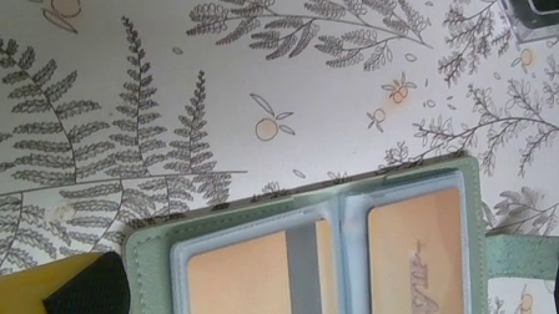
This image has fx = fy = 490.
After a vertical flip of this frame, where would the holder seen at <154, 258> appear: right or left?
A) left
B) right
A
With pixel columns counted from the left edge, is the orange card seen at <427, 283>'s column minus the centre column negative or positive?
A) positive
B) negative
A
